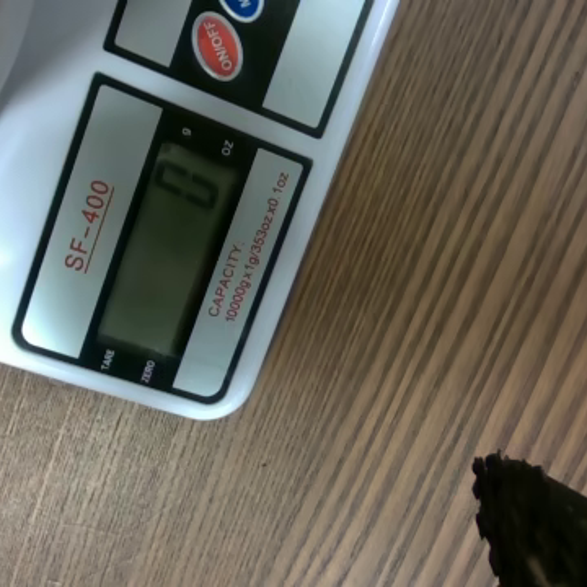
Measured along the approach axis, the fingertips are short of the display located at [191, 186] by 2.2 inches.
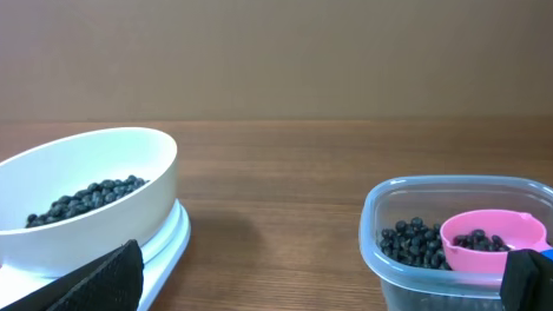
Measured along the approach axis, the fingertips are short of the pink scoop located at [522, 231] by 6.8 inches.
